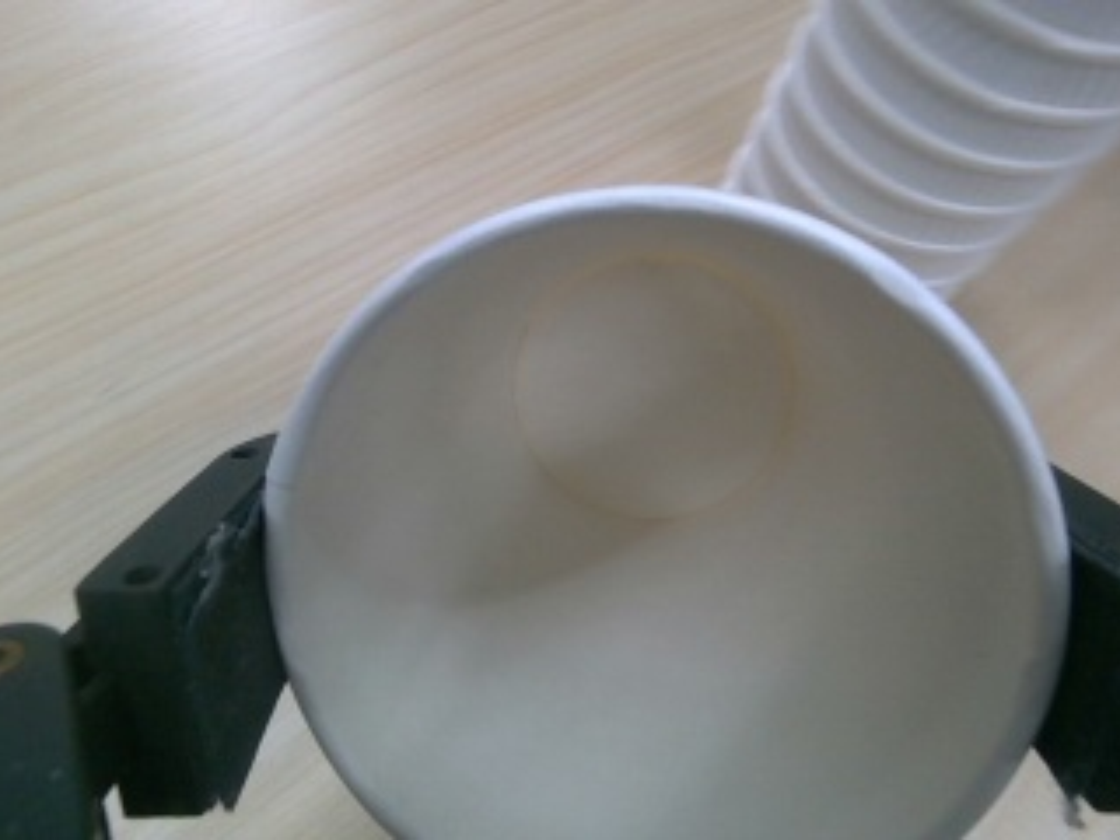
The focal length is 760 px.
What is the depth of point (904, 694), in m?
0.084
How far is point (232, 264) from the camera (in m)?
0.221
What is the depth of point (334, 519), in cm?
8.6
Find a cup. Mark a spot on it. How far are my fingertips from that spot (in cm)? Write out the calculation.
Where the fingertips would meet: at (607, 470), depth: about 11.4 cm
Cup: at (670, 551), depth: about 12.5 cm
Ahead = object depth - fingertip depth = 12.5 - 11.4 = 1.1 cm
Right of the fingertips: about 1.1 cm
Down from the fingertips: about 1.4 cm
Distance = sqrt(ahead^2 + right^2 + down^2) = sqrt(1.1^2 + 1.1^2 + 1.4^2) = 2.1 cm
